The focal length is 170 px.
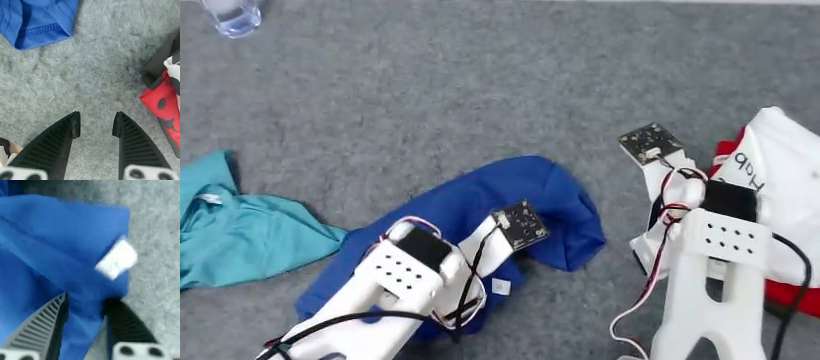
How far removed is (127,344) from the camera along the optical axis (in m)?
0.076

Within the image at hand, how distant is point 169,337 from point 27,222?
0.166m

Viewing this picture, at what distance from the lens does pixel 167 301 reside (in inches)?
6.18

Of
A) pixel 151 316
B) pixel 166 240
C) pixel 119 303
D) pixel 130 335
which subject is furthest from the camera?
pixel 151 316

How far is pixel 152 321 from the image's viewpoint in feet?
0.537

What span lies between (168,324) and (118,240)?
0.313 ft

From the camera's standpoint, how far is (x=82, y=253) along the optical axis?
0.134 m

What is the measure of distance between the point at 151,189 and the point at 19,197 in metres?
0.095

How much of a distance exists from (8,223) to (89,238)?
0.061 m

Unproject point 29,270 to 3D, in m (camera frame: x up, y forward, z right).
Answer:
(-0.001, 0.139, -0.050)

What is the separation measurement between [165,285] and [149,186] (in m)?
0.082

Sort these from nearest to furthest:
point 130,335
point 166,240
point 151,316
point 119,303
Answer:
point 130,335
point 119,303
point 166,240
point 151,316

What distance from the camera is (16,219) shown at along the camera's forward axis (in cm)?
12.3

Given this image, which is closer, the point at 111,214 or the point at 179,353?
the point at 111,214

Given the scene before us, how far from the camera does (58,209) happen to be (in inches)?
4.84

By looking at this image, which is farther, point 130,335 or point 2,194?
point 2,194

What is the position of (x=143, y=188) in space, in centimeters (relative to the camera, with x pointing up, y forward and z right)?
(6.0, 12.7, 3.9)

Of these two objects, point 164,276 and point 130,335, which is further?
point 164,276

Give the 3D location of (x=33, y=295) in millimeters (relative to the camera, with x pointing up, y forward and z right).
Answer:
(-21, 141, -48)

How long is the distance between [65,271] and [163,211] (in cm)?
8.8

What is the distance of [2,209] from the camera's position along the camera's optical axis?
0.118 meters

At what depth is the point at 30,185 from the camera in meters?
0.125

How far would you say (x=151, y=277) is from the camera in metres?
0.149
